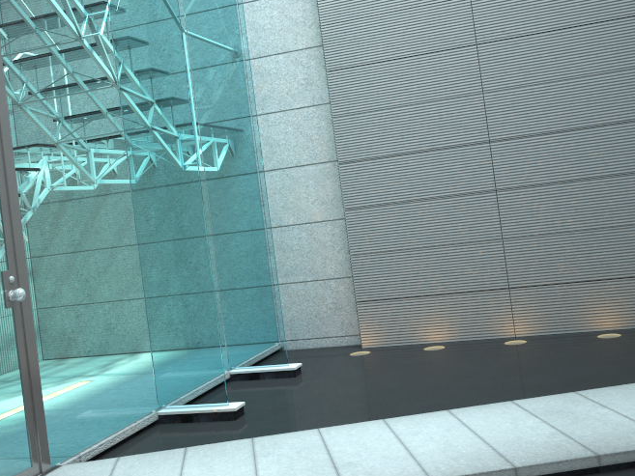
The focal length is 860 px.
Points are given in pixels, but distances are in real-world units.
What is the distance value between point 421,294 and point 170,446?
233 centimetres

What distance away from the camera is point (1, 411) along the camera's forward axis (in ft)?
10.3

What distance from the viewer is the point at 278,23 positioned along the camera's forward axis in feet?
19.5

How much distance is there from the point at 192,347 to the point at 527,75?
270cm

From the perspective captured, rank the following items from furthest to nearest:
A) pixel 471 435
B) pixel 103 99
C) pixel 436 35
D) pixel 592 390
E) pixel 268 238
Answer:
pixel 436 35 > pixel 268 238 > pixel 103 99 > pixel 592 390 > pixel 471 435

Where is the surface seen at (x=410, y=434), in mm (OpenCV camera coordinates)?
(347, 740, 3279)

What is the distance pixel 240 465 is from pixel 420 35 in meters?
3.33

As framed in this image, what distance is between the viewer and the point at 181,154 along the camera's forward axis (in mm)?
4164

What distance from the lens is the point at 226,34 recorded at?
506cm

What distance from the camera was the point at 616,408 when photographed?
3.31 meters

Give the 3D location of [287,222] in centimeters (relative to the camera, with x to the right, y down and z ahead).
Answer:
(-21, -11, 603)

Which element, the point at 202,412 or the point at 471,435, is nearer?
the point at 471,435

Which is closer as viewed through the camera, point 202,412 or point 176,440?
point 176,440

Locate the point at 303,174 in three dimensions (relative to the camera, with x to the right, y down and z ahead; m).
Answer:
(-0.10, -0.45, 5.97)

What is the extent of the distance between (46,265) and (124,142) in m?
0.95

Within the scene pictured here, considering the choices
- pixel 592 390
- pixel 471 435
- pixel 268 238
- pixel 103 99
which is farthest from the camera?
pixel 268 238

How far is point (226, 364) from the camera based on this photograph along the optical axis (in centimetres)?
516

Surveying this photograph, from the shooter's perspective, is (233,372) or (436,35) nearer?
(233,372)

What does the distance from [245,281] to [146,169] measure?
1.16m

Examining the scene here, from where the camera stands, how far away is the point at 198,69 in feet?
16.8

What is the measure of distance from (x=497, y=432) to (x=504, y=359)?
5.49ft

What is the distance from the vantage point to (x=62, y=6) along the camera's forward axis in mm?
3814

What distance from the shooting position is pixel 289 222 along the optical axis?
19.8 ft
